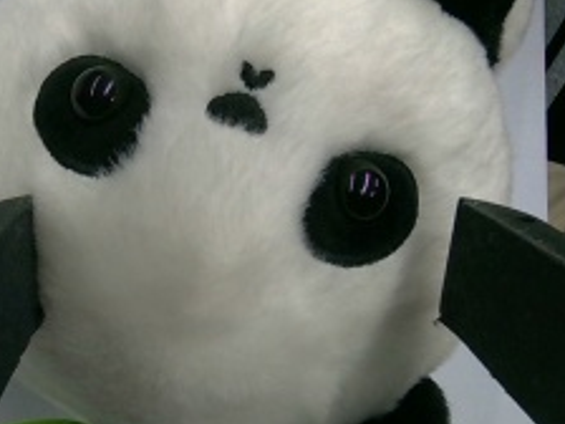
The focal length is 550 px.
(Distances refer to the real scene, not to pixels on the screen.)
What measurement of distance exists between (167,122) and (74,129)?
1.8 centimetres

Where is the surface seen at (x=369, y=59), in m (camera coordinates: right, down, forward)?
(0.014, -0.025, 0.093)

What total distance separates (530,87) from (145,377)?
0.233 metres

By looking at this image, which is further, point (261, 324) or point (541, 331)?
point (261, 324)

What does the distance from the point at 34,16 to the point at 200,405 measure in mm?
80

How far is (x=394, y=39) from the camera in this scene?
0.312ft

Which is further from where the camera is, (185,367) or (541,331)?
(185,367)

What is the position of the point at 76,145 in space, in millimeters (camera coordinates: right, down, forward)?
(-36, -12, 93)

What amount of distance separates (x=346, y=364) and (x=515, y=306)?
37mm

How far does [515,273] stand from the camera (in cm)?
8.1

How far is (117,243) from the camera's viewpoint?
0.091m

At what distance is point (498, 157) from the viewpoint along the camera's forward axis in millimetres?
112

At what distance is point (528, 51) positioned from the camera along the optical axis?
0.277 m

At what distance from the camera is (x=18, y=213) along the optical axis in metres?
0.080

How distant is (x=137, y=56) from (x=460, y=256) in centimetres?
6.3

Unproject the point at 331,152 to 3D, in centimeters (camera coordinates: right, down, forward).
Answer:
(0.8, -1.0, 9.4)

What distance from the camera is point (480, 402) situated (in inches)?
7.50

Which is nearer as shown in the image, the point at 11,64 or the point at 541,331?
the point at 541,331

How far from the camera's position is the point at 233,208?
0.088 m

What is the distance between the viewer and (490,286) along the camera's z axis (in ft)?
0.284

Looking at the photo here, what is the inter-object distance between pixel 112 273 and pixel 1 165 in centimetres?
2.7
